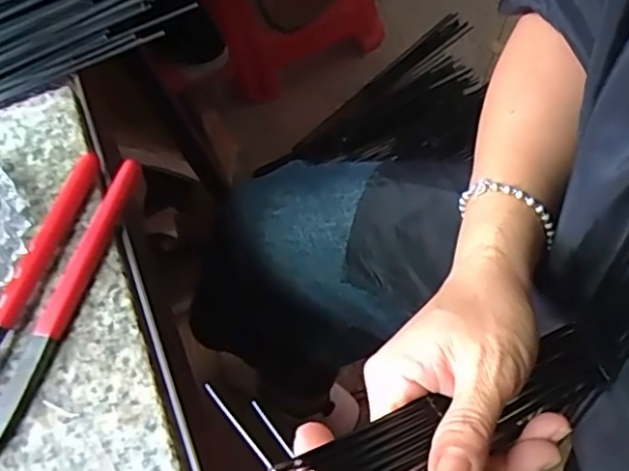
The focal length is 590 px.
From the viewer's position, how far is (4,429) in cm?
30.6

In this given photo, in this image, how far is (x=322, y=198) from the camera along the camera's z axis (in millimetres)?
485

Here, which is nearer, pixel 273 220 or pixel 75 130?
pixel 75 130

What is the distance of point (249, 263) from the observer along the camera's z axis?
3.971 feet

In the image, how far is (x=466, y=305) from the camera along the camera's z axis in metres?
0.247

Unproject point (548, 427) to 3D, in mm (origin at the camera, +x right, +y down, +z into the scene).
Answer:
(100, 82, 241)

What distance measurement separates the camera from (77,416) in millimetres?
307

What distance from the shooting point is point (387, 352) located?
0.248m

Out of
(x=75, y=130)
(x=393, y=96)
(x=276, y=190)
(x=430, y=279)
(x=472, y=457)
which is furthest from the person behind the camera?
(x=393, y=96)

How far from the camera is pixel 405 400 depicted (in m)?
0.236

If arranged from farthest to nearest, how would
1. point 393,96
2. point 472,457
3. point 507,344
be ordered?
point 393,96 → point 507,344 → point 472,457

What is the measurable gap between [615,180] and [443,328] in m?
0.101

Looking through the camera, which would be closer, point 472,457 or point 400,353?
point 472,457

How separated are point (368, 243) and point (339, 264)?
1.19 inches

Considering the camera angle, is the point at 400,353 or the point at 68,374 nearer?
the point at 400,353

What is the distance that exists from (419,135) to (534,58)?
39.59 inches

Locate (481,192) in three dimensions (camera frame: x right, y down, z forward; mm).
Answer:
(88, -23, 301)

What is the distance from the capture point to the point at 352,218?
1.539ft

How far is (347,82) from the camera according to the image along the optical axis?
1.530 m

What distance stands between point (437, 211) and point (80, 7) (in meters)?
0.297

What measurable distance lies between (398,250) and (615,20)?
0.793ft

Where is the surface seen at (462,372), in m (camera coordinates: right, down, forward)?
(0.060, 0.055, 0.232)

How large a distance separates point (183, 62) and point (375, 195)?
33.43 inches
